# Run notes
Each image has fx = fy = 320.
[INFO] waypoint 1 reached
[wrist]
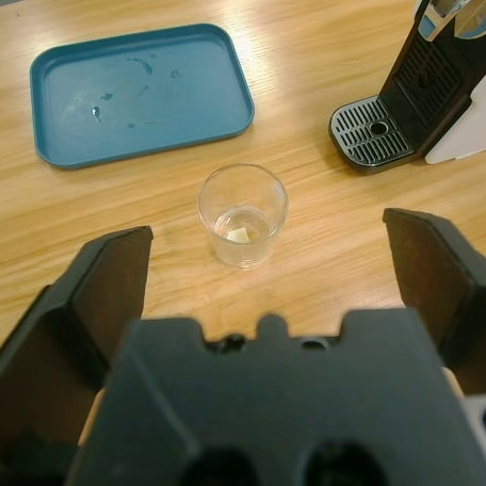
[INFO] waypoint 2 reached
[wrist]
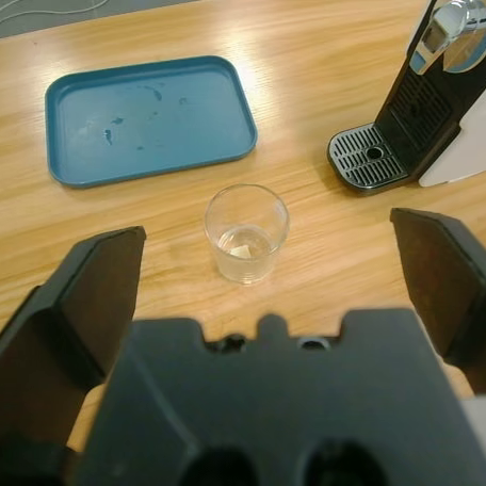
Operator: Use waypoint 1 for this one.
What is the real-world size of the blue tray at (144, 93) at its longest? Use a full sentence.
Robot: Physically, the blue tray at (144, 93) is about 243 millimetres in length.
